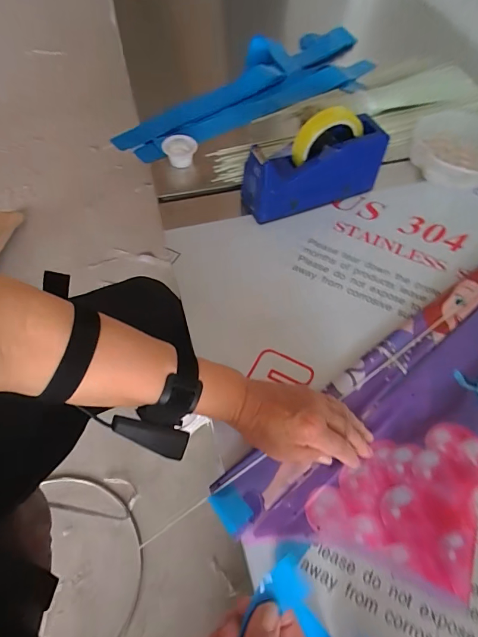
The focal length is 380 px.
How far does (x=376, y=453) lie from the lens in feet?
1.314

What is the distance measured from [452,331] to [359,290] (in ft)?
0.400

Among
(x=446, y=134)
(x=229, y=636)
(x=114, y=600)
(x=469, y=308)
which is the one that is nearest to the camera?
(x=229, y=636)

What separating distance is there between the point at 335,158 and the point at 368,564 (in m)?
0.475

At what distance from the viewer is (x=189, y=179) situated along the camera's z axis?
620 millimetres

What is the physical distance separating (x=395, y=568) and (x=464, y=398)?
193mm

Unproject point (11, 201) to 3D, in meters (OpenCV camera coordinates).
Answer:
(-0.726, -0.375, 1.206)

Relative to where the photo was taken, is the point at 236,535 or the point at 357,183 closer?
the point at 236,535

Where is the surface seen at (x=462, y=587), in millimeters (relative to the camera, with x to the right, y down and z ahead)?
(192, 231, 324)

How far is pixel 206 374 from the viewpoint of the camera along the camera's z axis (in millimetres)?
350

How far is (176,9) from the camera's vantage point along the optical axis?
3.288ft

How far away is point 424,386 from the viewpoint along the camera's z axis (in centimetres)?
43.4

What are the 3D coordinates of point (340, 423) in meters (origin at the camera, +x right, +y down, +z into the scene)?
(0.100, 0.104, 0.373)

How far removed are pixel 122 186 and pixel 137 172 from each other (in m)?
0.074

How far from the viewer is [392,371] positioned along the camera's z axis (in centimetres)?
44.2

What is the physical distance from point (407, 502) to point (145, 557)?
1.884 feet

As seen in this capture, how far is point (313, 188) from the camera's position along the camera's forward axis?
0.538 m

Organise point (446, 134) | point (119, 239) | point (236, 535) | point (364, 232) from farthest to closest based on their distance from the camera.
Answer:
1. point (119, 239)
2. point (446, 134)
3. point (364, 232)
4. point (236, 535)

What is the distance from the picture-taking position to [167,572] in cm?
72.4

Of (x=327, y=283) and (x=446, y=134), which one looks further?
(x=446, y=134)

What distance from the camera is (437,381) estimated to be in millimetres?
436

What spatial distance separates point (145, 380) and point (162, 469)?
56.5 centimetres

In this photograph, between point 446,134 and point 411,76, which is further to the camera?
point 411,76
